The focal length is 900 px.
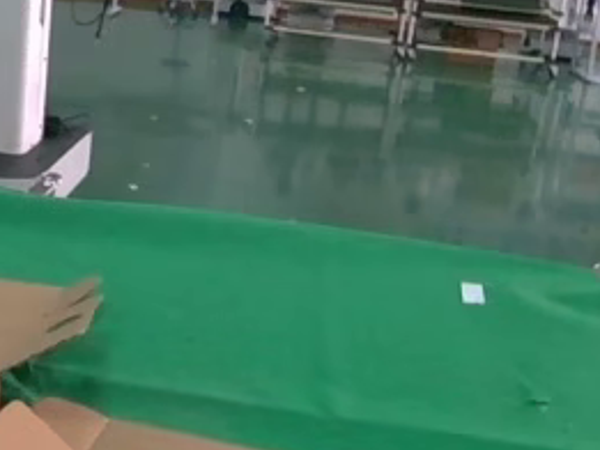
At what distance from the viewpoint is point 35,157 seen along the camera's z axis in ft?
8.34

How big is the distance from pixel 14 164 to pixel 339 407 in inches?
82.57

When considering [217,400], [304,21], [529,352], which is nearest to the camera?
[217,400]

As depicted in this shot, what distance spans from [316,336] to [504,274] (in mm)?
212

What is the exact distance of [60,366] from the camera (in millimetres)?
544

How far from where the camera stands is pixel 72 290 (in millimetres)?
610

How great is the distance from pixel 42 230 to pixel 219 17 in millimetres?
5811

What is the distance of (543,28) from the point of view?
596.5 centimetres

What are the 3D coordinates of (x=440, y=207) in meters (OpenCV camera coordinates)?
(0.499, -0.069, 3.456)

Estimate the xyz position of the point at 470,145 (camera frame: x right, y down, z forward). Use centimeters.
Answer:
(75.2, -36.6, 426.1)

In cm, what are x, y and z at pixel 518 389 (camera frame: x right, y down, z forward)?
(13.4, 10.2, 61.1)

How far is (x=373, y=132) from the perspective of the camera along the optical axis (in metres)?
4.33

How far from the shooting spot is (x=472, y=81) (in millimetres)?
5575

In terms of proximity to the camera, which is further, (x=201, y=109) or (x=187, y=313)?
(x=201, y=109)

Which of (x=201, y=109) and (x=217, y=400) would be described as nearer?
(x=217, y=400)

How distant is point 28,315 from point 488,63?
5.72 meters

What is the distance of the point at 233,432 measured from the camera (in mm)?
513

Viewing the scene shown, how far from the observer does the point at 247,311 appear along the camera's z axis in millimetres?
656

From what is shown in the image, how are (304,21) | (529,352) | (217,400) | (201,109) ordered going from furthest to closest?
(304,21) → (201,109) → (529,352) → (217,400)

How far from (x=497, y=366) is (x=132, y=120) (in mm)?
3512

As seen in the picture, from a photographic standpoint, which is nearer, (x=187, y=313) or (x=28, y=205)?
(x=187, y=313)

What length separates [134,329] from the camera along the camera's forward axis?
0.61 m

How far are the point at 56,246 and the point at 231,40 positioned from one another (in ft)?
17.32
